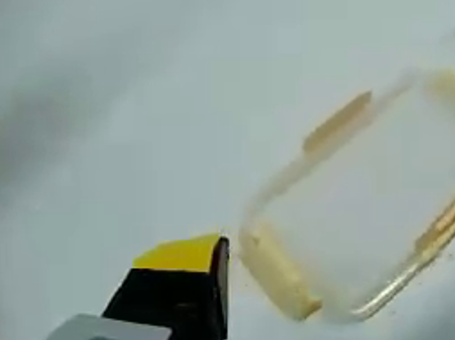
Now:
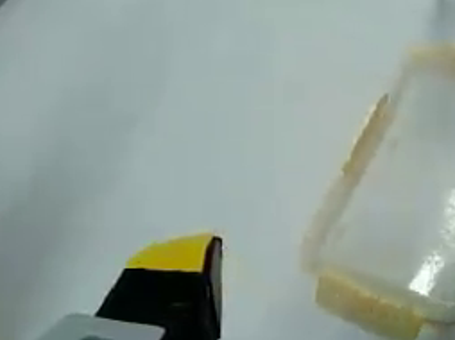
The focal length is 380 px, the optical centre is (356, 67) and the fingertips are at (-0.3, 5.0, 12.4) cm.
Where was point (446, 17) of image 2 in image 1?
out of view
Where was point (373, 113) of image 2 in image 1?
[350, 103]
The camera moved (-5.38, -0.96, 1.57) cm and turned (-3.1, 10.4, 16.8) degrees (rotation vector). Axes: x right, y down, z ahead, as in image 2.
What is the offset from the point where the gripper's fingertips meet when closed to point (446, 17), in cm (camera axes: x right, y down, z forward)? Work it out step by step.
Match in image 1: out of view, so can't triangulate
Depth ~ 32.0 cm
Right of the camera ~ 7.8 cm
Down from the camera ~ -4.4 cm
From the fingertips = (right, down, depth) - fingertips = (7.8, -4.4, 32.0) - (-0.3, 5.0, 12.4) = (8.1, -9.4, 19.6) cm
Is that point where the fingertips would close? no
